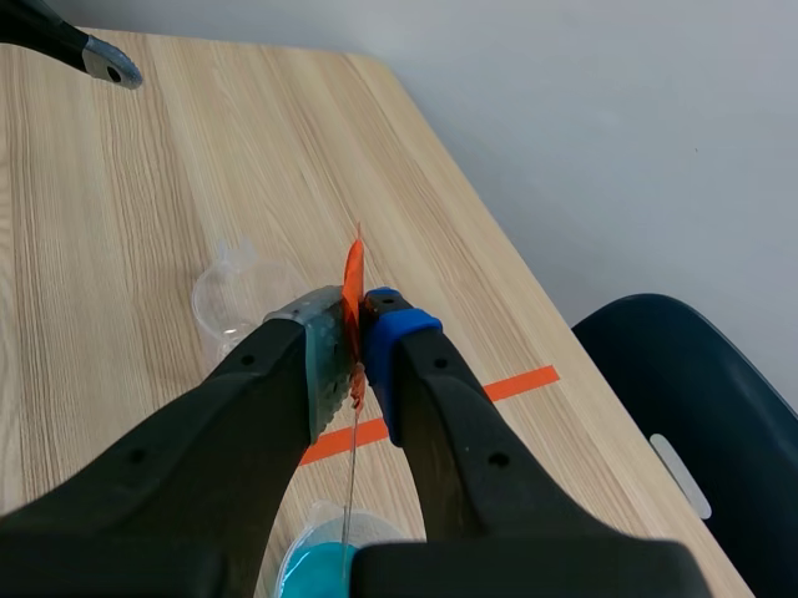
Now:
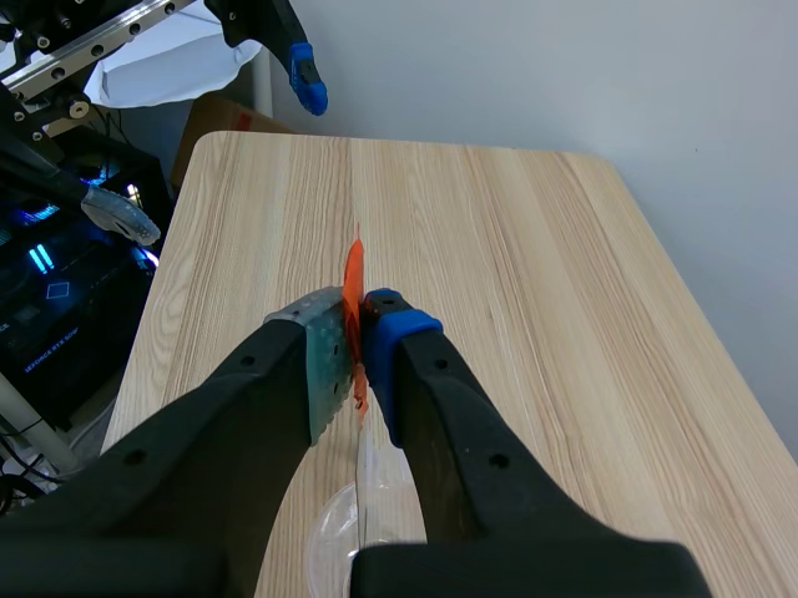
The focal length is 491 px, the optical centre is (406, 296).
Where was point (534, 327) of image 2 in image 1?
[338, 182]
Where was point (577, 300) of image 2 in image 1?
[369, 163]
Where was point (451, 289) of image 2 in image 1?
[267, 159]
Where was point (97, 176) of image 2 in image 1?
out of view
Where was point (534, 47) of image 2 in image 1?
out of view
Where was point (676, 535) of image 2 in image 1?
[448, 300]
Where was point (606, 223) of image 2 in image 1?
[386, 108]
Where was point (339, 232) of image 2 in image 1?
[155, 116]
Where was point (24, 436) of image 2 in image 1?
out of view
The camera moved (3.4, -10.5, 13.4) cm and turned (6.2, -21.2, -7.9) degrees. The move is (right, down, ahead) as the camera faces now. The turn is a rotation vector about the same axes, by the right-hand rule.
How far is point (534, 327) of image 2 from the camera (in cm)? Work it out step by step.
Match in image 1: (338, 182)
Lens distortion: small
Without the rotation = (338, 182) rotated by (-6.2, 21.2, 7.9) degrees = (534, 240)
Parallax in y = 240 - 327 = -87 px
Pixels from centre = 240 - 296 = -56 px
Depth = (focal length * move down - pixels from centre * move ahead) / parallax = (491 * (-10.5) - (-56) * 13.4) / (-87) = (-5155.5 - (-750.4)) / (-87) = -4405.1 / (-87) = 50.6 cm
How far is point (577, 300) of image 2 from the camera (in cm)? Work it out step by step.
Match in image 1: (369, 163)
Lens distortion: small
Without the rotation = (369, 163) rotated by (-6.2, 21.2, 7.9) degrees = (569, 223)
Parallax in y = 223 - 300 = -77 px
Pixels from centre = 223 - 296 = -73 px
Depth = (focal length * move down - pixels from centre * move ahead) / parallax = (491 * (-10.5) - (-73) * 13.4) / (-77) = (-5155.5 - (-978.2)) / (-77) = -4177.3 / (-77) = 54.3 cm
